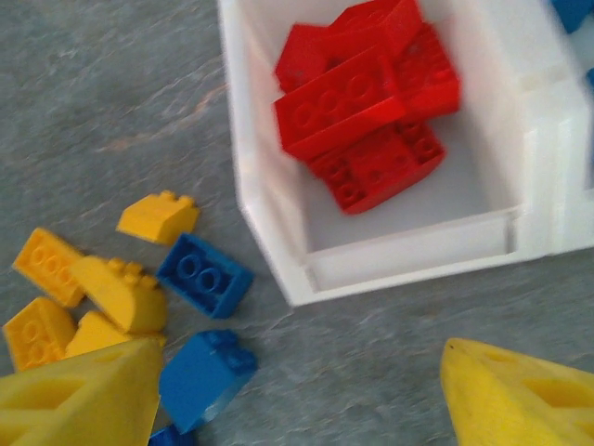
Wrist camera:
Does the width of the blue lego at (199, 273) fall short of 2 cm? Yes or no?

No

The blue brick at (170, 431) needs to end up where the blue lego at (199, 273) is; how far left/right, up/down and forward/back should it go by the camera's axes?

Right by 1.0 cm, up by 8.2 cm, forward by 2.1 cm

